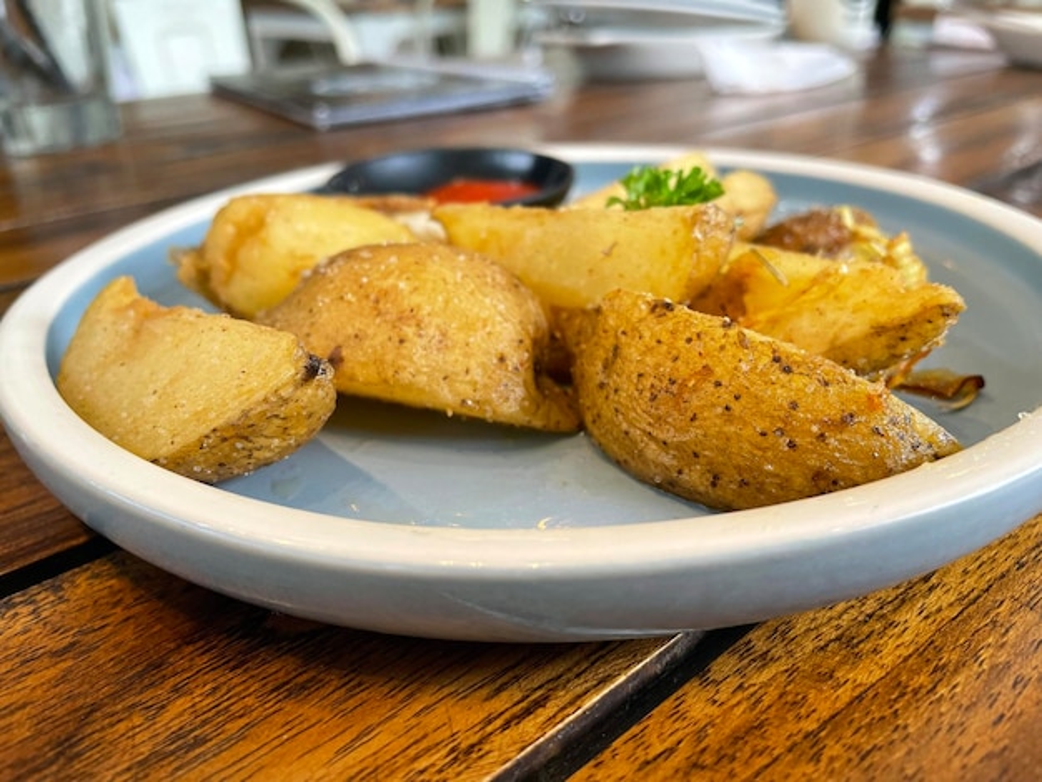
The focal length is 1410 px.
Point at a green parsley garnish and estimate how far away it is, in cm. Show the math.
Pixel: (666, 188)
Edges: (608, 200), (721, 185)
Apparent size = sqrt((721 - 608)^2 + (200 - 185)^2) = 114 px
Real size: about 2.7 cm
Distance = focal length * real size / apparent size = 1410 * 2.7 / 114 = 33.4 cm
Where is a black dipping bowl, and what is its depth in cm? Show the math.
Pixel: (455, 167)
Edges: (332, 177), (571, 173)
Apparent size = sqrt((571 - 332)^2 + (177 - 173)^2) = 239 px
Real size: about 7.5 cm
Distance = focal length * real size / apparent size = 1410 * 7.5 / 239 = 44.2 cm
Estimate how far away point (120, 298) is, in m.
0.302
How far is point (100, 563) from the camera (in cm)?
27.8
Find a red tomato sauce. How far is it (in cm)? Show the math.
Pixel: (481, 190)
Edges: (426, 193), (538, 188)
Apparent size = sqrt((538 - 426)^2 + (193 - 188)^2) = 112 px
Real size: about 3.4 cm
Distance = focal length * real size / apparent size = 1410 * 3.4 / 112 = 42.8 cm
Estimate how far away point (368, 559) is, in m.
0.242
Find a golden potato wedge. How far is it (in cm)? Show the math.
Pixel: (734, 408)
Edges: (575, 365), (954, 451)
Apparent size = sqrt((954 - 575)^2 + (451 - 365)^2) = 389 px
Real size: about 7.5 cm
Distance = focal length * real size / apparent size = 1410 * 7.5 / 389 = 27.2 cm
